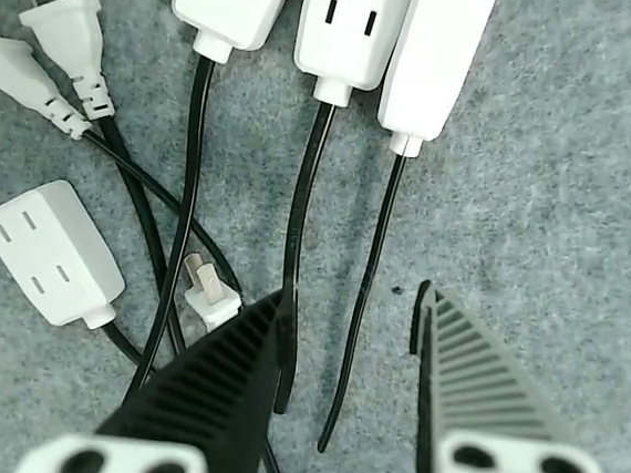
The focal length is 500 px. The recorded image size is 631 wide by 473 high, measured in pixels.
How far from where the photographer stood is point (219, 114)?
0.550 ft

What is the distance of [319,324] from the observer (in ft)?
0.615

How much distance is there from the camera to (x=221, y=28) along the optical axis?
0.143 metres

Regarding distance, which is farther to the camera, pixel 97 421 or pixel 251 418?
pixel 97 421

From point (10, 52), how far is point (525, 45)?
159mm

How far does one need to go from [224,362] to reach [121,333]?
0.109 meters

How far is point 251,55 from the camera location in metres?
0.161

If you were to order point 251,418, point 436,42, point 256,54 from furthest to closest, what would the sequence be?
point 256,54, point 436,42, point 251,418

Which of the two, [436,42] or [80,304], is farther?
[80,304]

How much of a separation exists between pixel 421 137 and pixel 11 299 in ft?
0.554

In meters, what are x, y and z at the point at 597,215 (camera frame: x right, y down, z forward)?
(0.091, -0.007, 0.164)

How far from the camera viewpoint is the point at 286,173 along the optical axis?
0.562 feet

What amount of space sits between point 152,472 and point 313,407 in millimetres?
132

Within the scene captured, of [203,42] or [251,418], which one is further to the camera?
[203,42]

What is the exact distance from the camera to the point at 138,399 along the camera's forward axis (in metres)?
0.090

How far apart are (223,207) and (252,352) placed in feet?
0.266

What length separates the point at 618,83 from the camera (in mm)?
152

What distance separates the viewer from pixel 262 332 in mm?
114

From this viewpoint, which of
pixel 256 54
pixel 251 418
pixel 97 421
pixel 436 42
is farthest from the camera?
pixel 97 421

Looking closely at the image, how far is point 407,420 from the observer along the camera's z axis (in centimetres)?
19.6

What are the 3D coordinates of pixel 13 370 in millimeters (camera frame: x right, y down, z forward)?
(-125, 55, 210)

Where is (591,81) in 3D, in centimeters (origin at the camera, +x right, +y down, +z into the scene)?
(8.3, -4.7, 15.3)

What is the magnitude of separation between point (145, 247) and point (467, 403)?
0.136m
